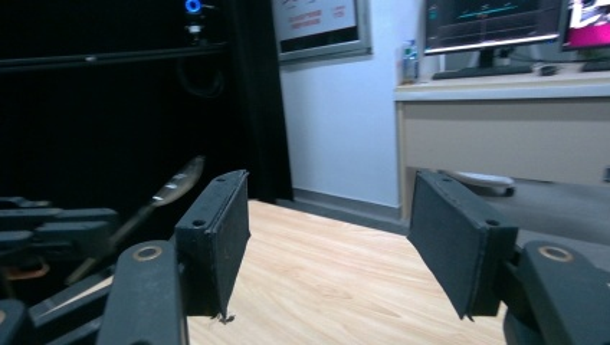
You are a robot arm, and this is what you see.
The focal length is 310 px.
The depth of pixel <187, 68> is 1.50 metres.
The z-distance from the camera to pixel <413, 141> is 1.57 metres.
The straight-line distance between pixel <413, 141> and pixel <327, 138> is 0.52 metres.
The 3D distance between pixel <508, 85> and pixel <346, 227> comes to 1.03 metres.
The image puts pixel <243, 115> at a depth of 1.70 metres.
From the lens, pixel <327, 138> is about 1.88 metres away.
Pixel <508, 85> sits 1.22 metres from the camera.
